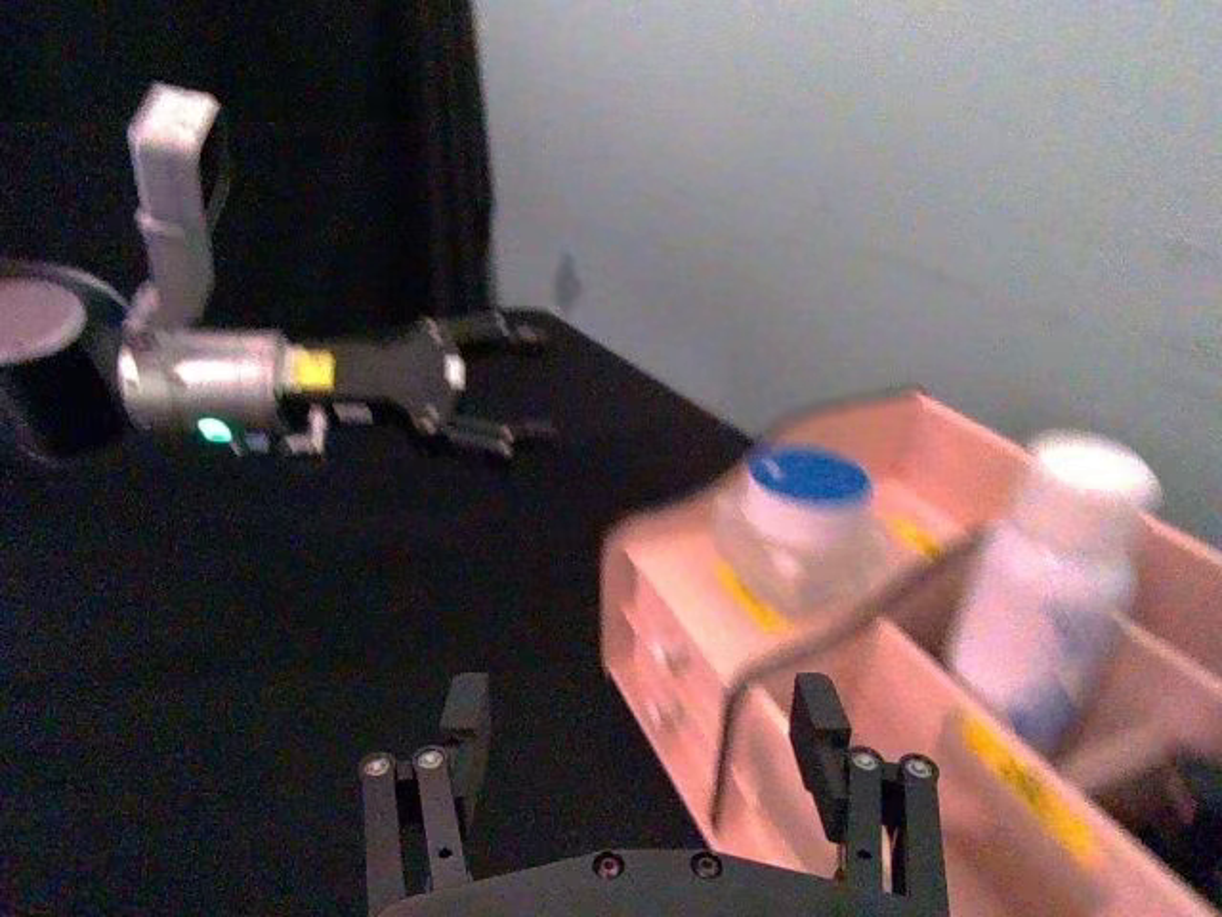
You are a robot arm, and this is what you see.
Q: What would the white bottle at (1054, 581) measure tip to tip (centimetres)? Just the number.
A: 9.8
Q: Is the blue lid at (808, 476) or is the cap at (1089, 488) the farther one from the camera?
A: blue lid
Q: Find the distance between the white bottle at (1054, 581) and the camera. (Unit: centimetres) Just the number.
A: 23.2
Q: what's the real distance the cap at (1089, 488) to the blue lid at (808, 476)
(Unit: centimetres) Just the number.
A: 11.6
